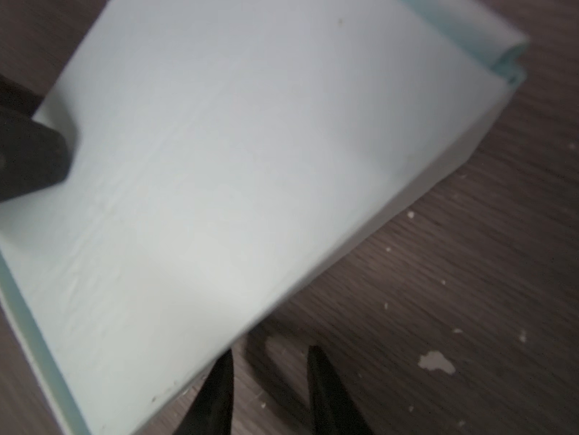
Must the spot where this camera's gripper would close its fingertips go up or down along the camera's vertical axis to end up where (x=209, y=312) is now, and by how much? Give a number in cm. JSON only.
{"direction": "up", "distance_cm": 2.7}

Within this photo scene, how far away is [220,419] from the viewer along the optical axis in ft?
0.22

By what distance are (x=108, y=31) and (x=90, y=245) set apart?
0.07m

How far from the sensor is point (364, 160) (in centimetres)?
5.8

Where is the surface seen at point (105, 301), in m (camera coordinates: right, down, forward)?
(-0.060, 0.026, 0.075)

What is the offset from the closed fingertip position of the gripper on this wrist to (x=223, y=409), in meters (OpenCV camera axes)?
(-0.011, 0.001, -0.025)

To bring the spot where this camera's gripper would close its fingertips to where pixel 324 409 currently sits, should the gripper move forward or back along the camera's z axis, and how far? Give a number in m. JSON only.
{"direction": "back", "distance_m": 0.026}

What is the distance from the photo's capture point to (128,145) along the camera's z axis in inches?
2.96

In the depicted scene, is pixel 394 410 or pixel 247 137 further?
pixel 394 410

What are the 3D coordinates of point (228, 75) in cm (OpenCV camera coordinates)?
(-1.8, -3.8, 6.8)

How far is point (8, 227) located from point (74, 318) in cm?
4.5

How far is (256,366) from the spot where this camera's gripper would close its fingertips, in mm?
14

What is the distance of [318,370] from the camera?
0.255 feet

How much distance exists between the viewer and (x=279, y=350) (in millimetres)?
101

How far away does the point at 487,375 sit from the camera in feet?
0.28

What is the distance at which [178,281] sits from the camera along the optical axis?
0.07m

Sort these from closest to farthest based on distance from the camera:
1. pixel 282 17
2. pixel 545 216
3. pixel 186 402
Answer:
pixel 282 17
pixel 545 216
pixel 186 402

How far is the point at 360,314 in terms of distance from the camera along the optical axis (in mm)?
95

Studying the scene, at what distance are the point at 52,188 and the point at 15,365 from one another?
5.32 inches

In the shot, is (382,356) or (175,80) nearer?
(175,80)

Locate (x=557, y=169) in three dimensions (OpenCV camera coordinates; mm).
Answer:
(86, -14, 85)

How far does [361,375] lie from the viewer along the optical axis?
0.10m

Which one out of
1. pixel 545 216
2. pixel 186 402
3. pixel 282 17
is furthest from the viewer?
pixel 186 402

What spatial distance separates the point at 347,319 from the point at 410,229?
4.0 centimetres

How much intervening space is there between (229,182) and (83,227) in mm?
56

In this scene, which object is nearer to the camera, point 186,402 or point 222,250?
point 222,250

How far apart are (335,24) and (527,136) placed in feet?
0.24
